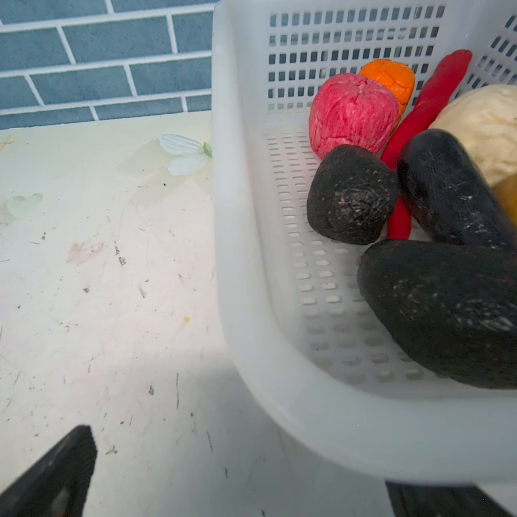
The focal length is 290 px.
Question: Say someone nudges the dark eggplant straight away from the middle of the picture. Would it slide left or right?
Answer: right

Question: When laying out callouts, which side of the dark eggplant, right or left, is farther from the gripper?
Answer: right

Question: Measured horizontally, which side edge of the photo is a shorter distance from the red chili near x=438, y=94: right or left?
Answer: right

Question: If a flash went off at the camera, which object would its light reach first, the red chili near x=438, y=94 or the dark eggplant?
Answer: the dark eggplant

